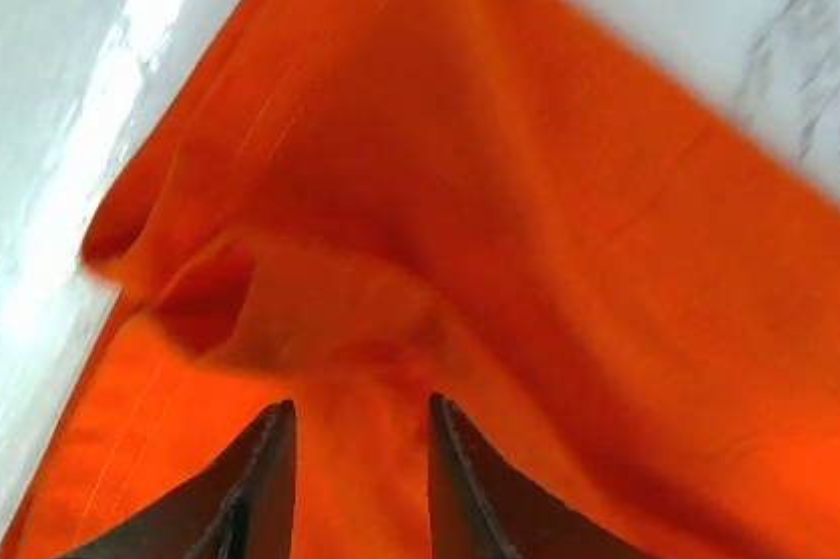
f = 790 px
**How far does the orange cloth near (416,183) sit from the gripper fingertips?**
50 mm.

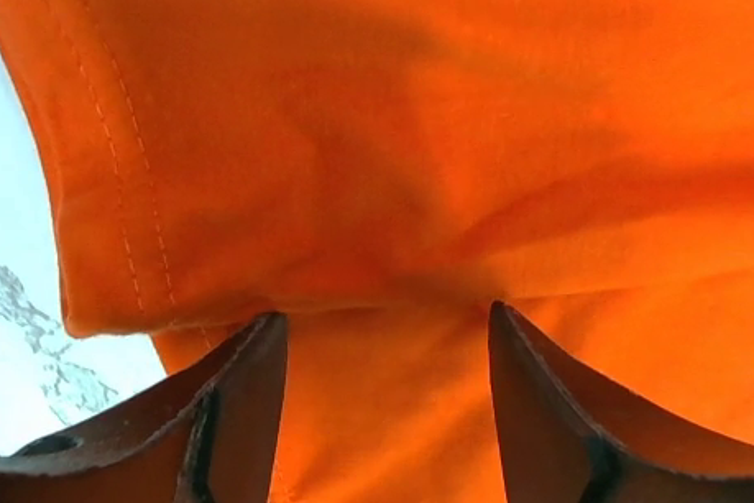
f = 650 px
**How far does the orange fabric near (385,87) sit from the gripper fingertips?**
52 mm.

